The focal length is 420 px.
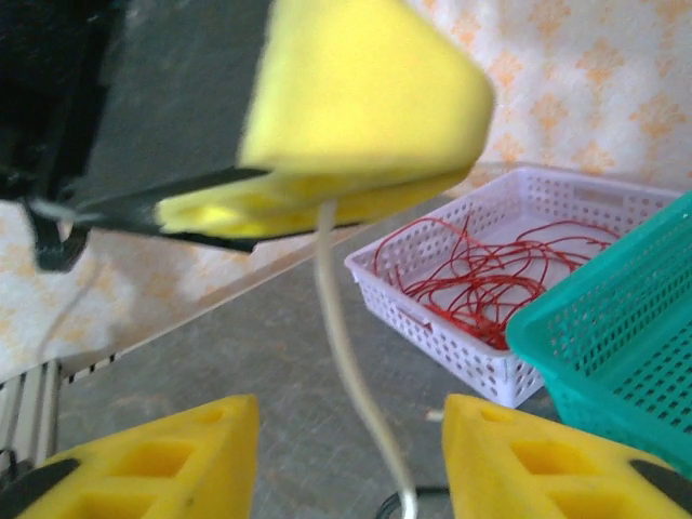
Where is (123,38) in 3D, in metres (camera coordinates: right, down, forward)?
(-0.040, -0.038, 0.073)

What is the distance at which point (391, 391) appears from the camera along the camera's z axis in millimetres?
436

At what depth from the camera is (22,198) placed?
92 millimetres

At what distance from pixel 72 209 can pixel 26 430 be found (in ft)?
1.986

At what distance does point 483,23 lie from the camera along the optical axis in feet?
2.041

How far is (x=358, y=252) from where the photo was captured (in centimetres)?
53.3

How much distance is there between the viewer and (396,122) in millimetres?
62

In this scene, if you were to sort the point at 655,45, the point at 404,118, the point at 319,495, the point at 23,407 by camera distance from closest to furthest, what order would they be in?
the point at 404,118 → the point at 319,495 → the point at 655,45 → the point at 23,407

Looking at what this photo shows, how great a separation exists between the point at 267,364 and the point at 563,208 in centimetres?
46.4

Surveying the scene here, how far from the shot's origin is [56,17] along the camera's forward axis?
3.27 inches

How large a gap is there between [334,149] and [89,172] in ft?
0.145

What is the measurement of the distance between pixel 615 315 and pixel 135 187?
42.7 cm

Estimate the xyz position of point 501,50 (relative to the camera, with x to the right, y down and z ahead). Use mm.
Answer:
(221, -302, 616)

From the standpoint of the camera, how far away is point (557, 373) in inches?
10.99

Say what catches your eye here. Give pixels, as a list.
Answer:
- white cable (342, 324)

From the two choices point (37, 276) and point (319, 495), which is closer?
point (319, 495)

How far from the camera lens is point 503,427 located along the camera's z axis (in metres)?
0.074

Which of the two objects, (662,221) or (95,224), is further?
(662,221)
